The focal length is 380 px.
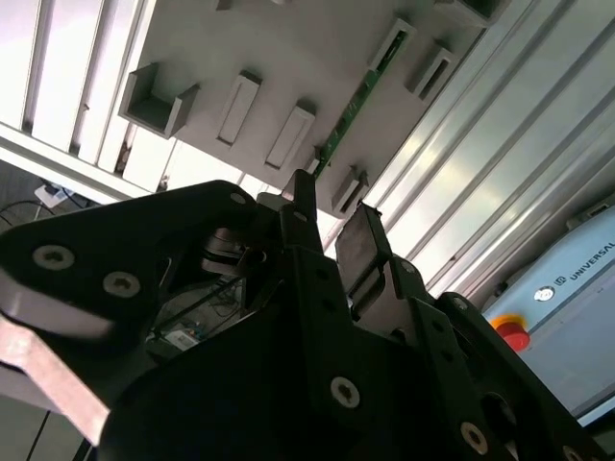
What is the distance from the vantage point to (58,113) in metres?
0.312

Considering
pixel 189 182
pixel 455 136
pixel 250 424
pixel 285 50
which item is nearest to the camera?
pixel 250 424

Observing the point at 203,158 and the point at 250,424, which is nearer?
the point at 250,424

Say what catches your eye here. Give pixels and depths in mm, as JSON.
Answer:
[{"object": "green strip", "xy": [356, 101], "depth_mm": 288}, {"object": "tray", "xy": [288, 57], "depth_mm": 276}]

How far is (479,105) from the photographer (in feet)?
0.968

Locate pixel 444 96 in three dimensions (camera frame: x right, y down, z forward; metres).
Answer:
(0.107, -0.101, 0.293)

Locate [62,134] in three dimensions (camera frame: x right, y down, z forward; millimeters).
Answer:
(-207, -79, 322)

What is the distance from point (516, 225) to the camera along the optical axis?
0.350 meters

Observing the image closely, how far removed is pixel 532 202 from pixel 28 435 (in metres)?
1.886

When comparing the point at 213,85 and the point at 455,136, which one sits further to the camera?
the point at 455,136

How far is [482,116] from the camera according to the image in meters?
0.299

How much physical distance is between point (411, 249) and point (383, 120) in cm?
13.5

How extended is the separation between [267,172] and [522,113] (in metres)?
0.209

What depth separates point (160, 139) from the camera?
0.321 metres

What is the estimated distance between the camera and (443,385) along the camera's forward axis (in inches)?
3.01

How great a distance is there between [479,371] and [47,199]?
4.896ft

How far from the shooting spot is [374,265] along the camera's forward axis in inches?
5.32

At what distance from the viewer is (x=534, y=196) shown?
334mm
